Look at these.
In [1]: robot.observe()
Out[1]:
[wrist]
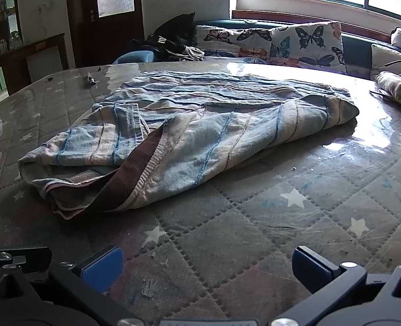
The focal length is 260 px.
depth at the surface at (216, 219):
188 millimeters
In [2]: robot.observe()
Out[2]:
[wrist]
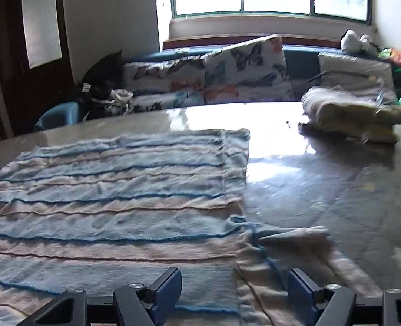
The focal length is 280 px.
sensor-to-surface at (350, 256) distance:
174 millimeters
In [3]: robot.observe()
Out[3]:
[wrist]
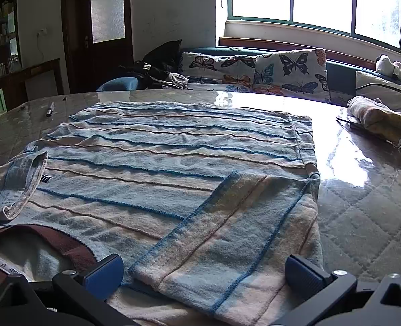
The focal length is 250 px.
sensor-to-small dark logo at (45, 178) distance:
257 millimeters
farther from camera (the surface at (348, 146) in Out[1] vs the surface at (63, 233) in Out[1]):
The surface at (348, 146) in Out[1]
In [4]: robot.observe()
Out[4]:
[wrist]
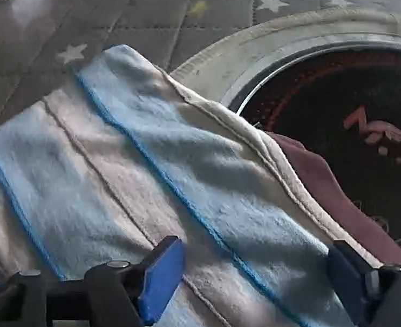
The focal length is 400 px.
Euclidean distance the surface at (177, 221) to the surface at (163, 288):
56 millimeters
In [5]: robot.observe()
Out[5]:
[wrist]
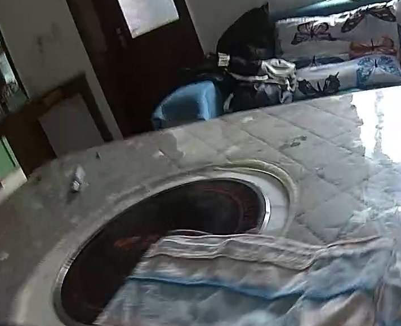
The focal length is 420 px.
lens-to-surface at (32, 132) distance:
3382 millimeters
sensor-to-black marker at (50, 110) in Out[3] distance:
518 millimeters
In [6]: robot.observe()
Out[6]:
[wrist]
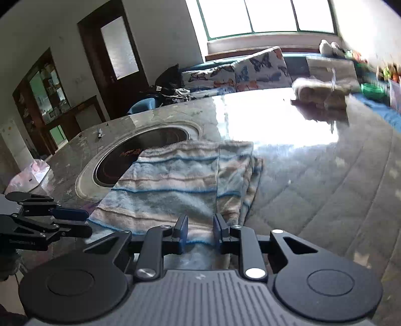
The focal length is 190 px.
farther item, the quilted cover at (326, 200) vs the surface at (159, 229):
The quilted cover at (326, 200)
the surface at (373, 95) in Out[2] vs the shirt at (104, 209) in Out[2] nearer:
The shirt at (104, 209) in Out[2]
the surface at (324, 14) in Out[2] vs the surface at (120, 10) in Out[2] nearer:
The surface at (120, 10) in Out[2]
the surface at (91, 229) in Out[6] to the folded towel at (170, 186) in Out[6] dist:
120 millimeters
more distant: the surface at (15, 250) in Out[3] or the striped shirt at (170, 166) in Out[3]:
The striped shirt at (170, 166) in Out[3]
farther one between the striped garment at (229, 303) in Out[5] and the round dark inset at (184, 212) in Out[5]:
The round dark inset
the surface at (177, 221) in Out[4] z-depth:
168 millimeters
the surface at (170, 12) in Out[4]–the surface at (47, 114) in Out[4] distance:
146 millimeters
